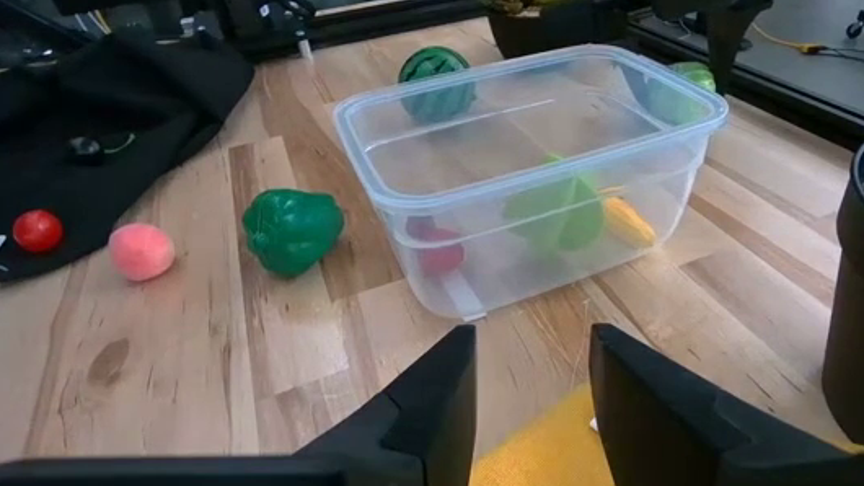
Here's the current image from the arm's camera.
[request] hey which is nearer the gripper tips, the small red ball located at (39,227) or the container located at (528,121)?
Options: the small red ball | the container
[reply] the container
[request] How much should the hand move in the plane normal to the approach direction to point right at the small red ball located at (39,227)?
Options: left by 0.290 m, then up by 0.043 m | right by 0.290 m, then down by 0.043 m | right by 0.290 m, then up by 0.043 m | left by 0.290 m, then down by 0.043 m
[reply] left by 0.290 m, then down by 0.043 m
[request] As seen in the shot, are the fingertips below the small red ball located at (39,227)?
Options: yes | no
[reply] yes
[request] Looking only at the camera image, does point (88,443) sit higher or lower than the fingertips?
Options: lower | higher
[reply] lower
